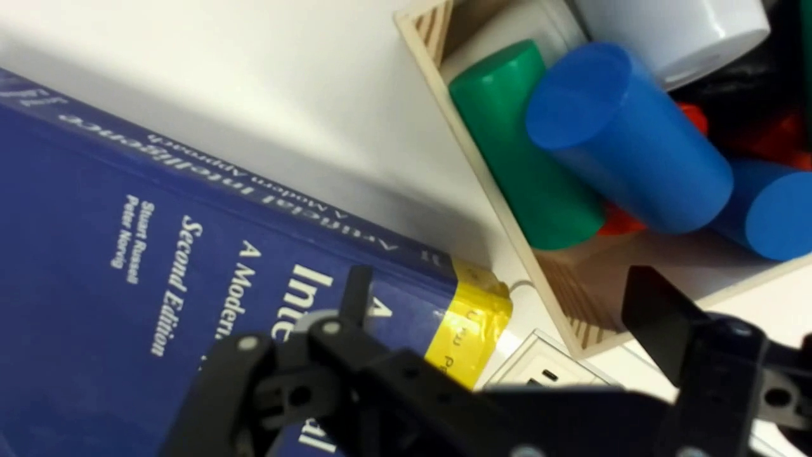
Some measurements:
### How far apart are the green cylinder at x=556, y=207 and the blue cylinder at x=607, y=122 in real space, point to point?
3.9cm

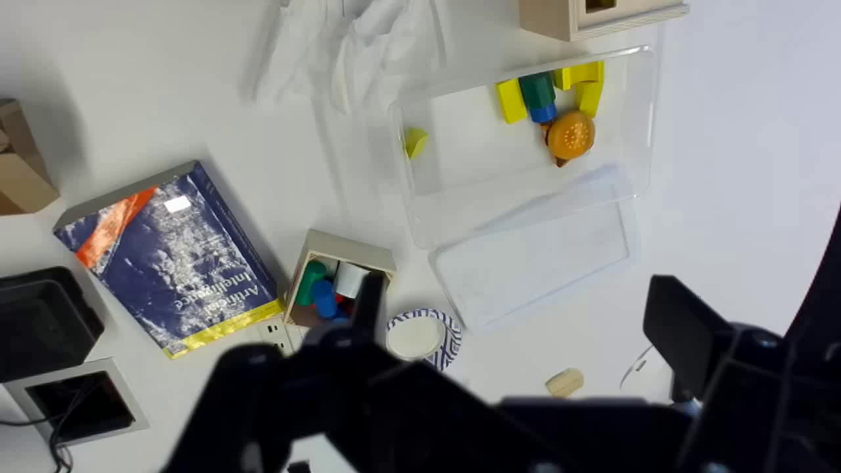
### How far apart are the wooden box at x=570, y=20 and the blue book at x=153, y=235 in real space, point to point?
55.9cm

